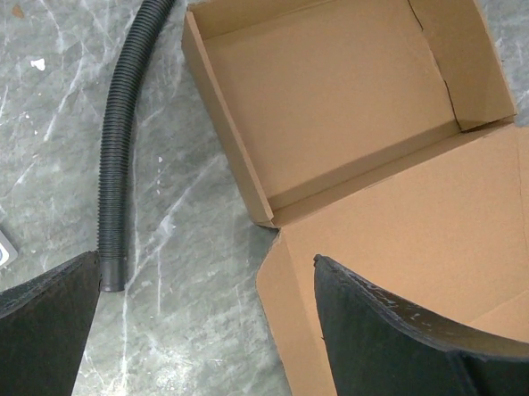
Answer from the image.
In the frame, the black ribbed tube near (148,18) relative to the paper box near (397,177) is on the left.
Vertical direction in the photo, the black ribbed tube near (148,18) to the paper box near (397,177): down.
